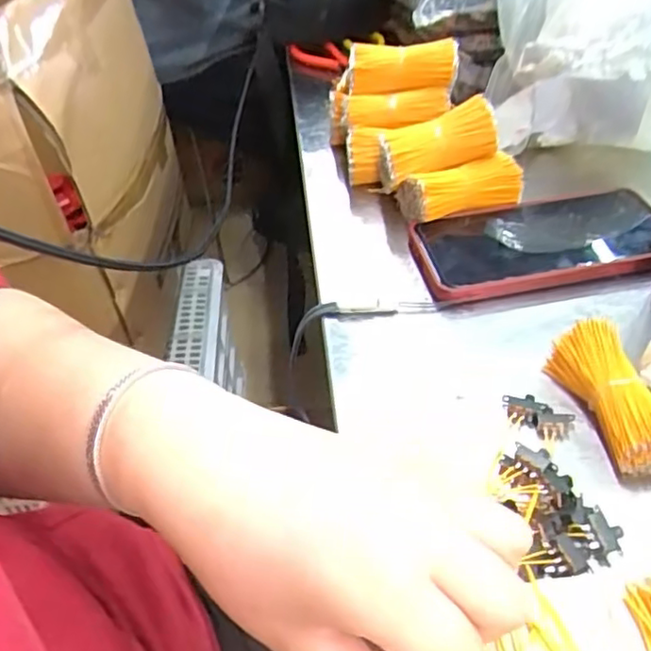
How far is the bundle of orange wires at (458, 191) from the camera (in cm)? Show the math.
Opposite edges: (395, 199), (523, 174)
Actual size ≈ 9.3 cm
Size in the image = √((523 - 395)² + (199 - 174)²) = 130 px
Focal length ≈ 630 px
Distance = focal length · actual size / size in the image = 630 · 9.3 / 130 = 45.1 cm
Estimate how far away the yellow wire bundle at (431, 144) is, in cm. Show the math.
Opposite edges: (379, 164), (496, 121)
Actual size ≈ 9.0 cm
Size in the image = √((496 - 379)² + (164 - 121)²) = 125 px
Distance = focal length · actual size / size in the image = 630 · 9.0 / 125 = 45.4 cm
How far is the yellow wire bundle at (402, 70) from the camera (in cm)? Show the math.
Opposite edges: (347, 70), (458, 64)
Actual size ≈ 8.8 cm
Size in the image = √((458 - 347)² + (70 - 64)²) = 111 px
Distance = focal length · actual size / size in the image = 630 · 8.8 / 111 = 49.9 cm
